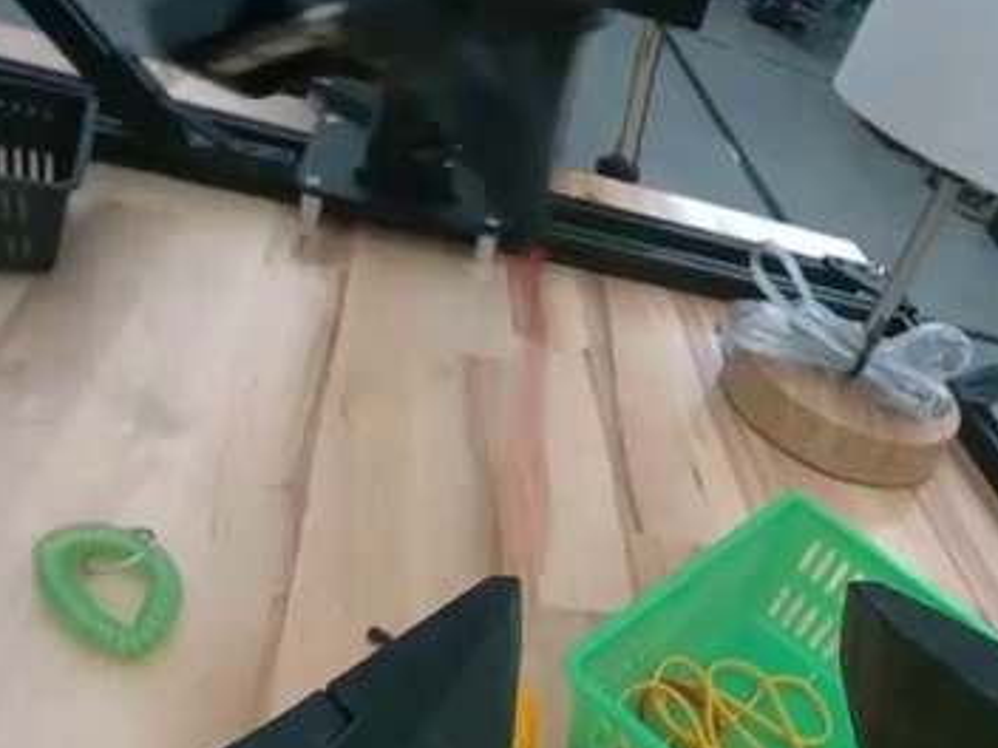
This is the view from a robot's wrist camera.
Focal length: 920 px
[request] How far off is the green tray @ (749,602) from the hand's fingertips? In centimeters, please. A rough figure will do. Don't use digits.
[reply] twenty-eight centimetres
